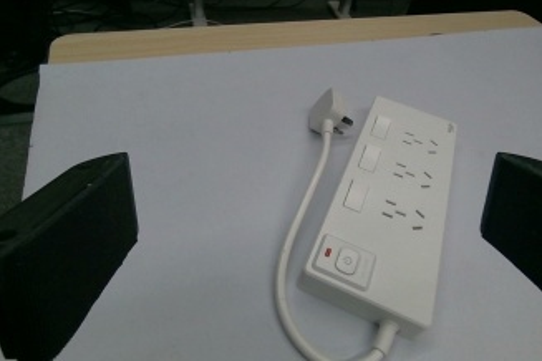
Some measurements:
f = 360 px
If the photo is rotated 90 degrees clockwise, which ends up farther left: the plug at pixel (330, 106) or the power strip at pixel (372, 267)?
the power strip
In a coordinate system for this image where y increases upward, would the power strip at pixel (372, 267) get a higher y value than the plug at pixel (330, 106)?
no
